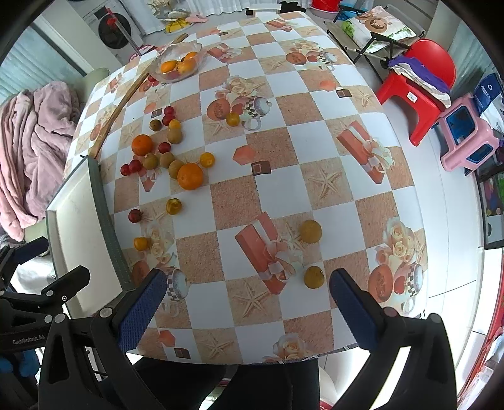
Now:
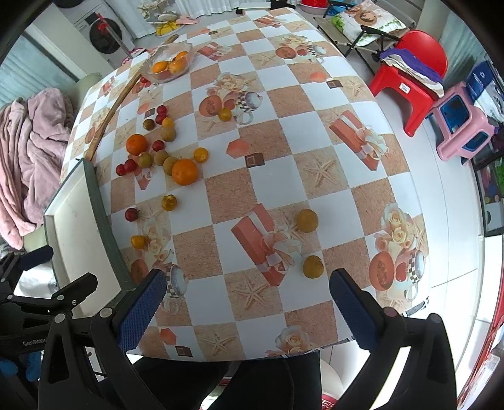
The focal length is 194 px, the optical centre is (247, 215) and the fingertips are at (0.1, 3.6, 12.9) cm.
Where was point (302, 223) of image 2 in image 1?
[305, 233]
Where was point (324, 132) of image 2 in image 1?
[331, 142]
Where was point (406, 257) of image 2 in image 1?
[406, 271]
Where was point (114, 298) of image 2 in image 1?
[114, 299]
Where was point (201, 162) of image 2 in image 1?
[207, 167]
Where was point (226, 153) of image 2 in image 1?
[233, 159]
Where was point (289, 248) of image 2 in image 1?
[290, 258]
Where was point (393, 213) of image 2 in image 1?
[395, 226]
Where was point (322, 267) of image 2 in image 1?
[322, 278]
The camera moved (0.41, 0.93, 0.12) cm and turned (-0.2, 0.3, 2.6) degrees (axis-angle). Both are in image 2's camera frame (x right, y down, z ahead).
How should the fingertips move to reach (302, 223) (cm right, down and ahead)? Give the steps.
In image 1: (305, 233)
Lens distortion: small
Without the rotation = (305, 233) rotated by (0.2, -0.3, -2.6) degrees = (305, 230)
Shift in y = 230 - 223 = 7 px, too small to triangulate
Depth by eye ≈ 21.7 cm
Right of the camera ≈ 6.4 cm
Down from the camera ≈ 0.9 cm
From the fingertips = (right, down, depth) - fingertips = (6.4, 0.9, 21.7) - (0.1, 3.6, 12.9) = (6.3, -2.7, 8.8) cm
Would closing now pinch that exact spot? no
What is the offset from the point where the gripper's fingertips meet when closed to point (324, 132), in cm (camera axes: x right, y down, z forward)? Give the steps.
In image 1: (331, 142)
Lens distortion: too large to triangulate
Depth by eye ≈ 24.9 cm
Right of the camera ≈ 11.2 cm
Down from the camera ≈ -12.1 cm
From the fingertips = (right, down, depth) - fingertips = (11.2, -12.1, 24.9) - (0.1, 3.6, 12.9) = (11.1, -15.7, 12.0) cm
Would closing now pinch that exact spot? no
